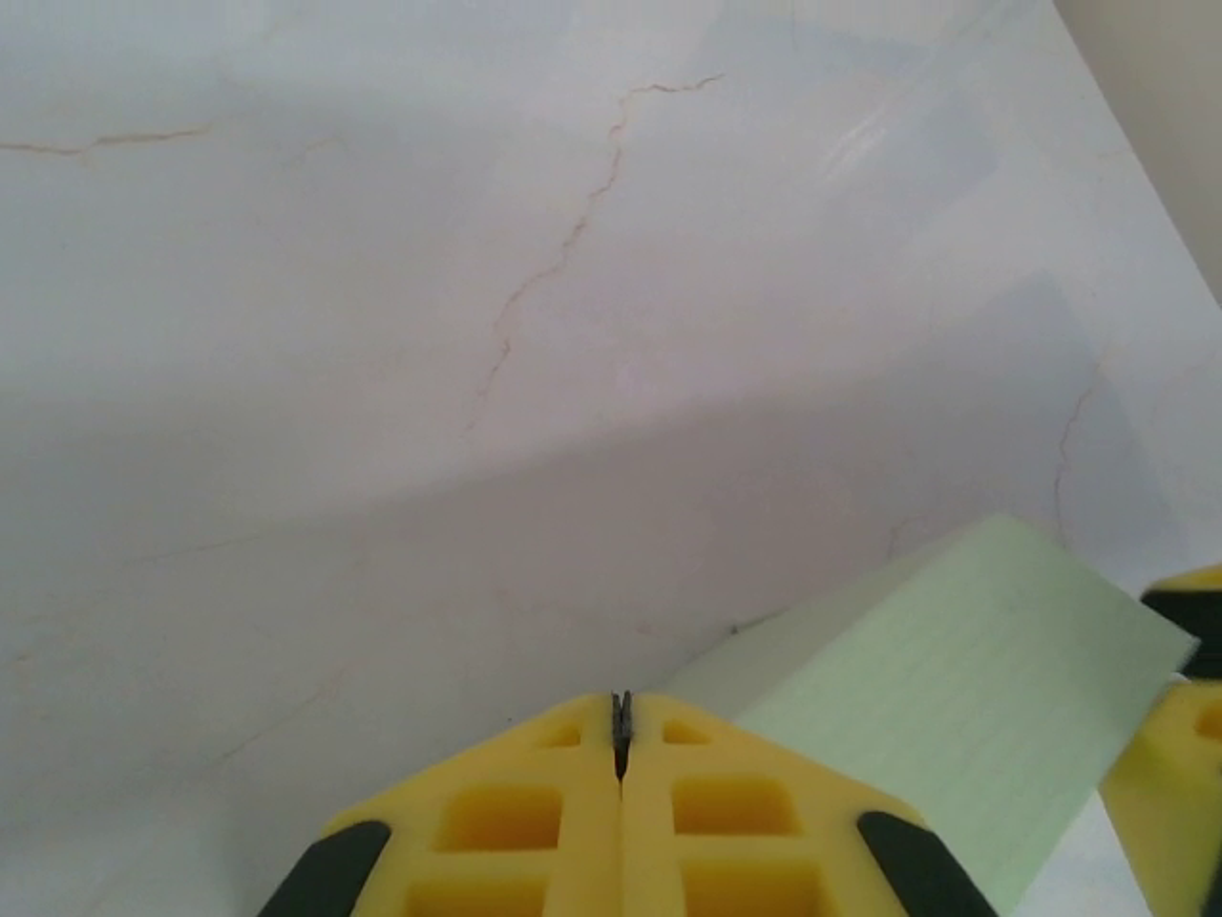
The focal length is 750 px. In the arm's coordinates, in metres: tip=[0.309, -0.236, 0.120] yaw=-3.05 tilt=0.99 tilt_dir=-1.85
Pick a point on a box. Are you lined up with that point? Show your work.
Box: at (955, 679)
Going straight down, the gripper lands at: (410, 774)
Offset right in the picture ≈ 0.062 m
Offset up in the picture ≈ 0.010 m
Picture right, in the arm's axes = (cos(yaw), sin(yaw)) = (cos(-3.05), sin(-3.05)) = (-0.996, -0.091)
Picture up, in the arm's axes = (-sin(yaw), cos(yaw)) = (0.091, -0.996)
Move = offset right × picture right + offset up × picture up = 0.062 × (-0.996, -0.091) + 0.010 × (0.091, -0.996) = (-0.061, -0.016) m
Target = tip + move = (0.309, -0.236) + (-0.061, -0.016) = (0.248, -0.252) m
Distance to move = √((-0.061)² + (-0.016)²) = 0.063 m
Lined up (within 0.02 m)? 0.063 ≥ 0.02, so no
